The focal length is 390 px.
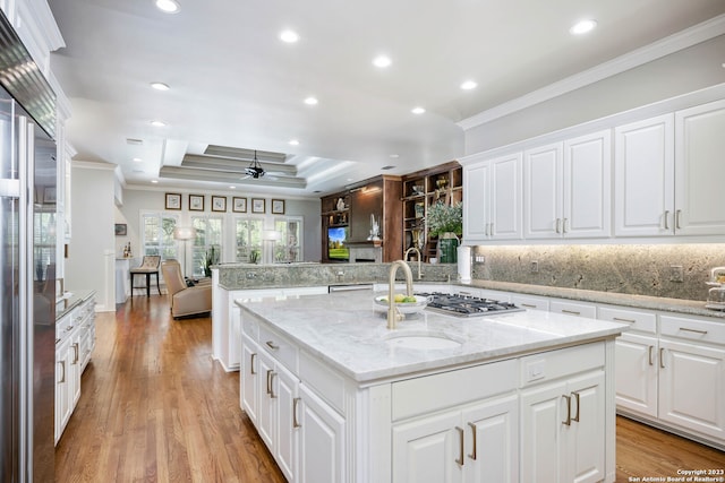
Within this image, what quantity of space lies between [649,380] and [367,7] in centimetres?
304

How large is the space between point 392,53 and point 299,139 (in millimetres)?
2605

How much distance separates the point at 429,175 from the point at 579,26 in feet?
15.8

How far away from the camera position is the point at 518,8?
2365mm

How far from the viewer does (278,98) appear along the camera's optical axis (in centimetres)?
383

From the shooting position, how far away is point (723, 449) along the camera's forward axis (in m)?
2.33

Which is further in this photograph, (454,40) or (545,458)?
(454,40)

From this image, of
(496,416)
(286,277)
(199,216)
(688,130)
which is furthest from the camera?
(199,216)

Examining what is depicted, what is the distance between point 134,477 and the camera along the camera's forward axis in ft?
7.01

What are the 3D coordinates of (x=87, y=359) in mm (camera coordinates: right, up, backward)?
(-2732, -1172, -3844)

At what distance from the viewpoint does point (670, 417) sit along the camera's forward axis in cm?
250

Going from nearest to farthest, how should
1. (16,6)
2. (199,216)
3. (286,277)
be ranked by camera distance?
(16,6)
(286,277)
(199,216)

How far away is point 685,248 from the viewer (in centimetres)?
293

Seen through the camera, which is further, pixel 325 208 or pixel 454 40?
pixel 325 208

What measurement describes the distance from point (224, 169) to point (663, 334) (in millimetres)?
8050

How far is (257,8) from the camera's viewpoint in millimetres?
2359

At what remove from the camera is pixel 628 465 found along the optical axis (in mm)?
2195

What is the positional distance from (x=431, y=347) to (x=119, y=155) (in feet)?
21.2

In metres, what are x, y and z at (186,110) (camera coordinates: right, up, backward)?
(-1.87, 1.40, -4.11)

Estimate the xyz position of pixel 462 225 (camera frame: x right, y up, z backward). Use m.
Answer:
(1.19, 0.19, -4.60)

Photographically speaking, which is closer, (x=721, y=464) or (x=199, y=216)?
(x=721, y=464)

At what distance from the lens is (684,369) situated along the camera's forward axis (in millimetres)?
2432

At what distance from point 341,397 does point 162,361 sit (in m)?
3.64
